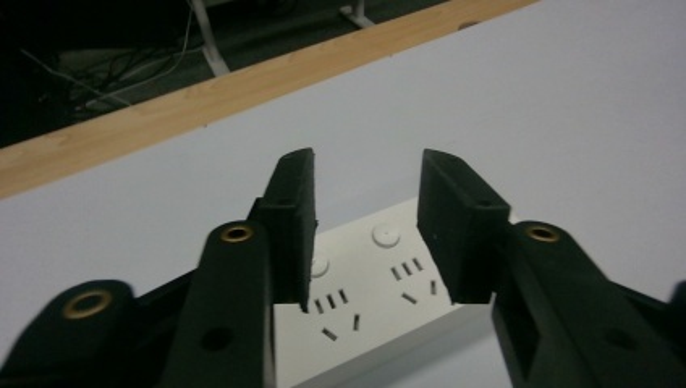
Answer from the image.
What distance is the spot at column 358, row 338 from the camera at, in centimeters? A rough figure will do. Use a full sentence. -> From the viewpoint of this photo, the spot at column 358, row 338 is 16cm away.
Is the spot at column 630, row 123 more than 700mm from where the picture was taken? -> no
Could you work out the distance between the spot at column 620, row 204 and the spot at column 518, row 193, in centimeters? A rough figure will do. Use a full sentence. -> Going straight from the spot at column 620, row 204 to the spot at column 518, row 193 covers 7cm.
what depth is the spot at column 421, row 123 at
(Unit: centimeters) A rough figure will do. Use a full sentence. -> Measured from the camera, the spot at column 421, row 123 is 31cm away.
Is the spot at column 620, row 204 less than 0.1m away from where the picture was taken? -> no
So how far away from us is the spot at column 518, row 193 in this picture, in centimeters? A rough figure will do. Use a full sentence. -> Along the camera's viewing axis, the spot at column 518, row 193 is 26cm out.
